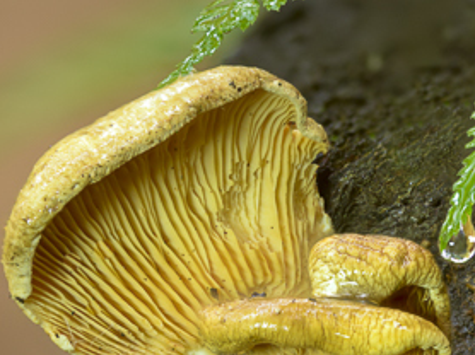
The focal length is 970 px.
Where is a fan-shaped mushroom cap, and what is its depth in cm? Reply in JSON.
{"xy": [168, 221], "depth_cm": 14.3}
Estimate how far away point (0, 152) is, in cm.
19.1
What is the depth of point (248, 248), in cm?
14.8
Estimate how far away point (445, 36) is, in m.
0.162
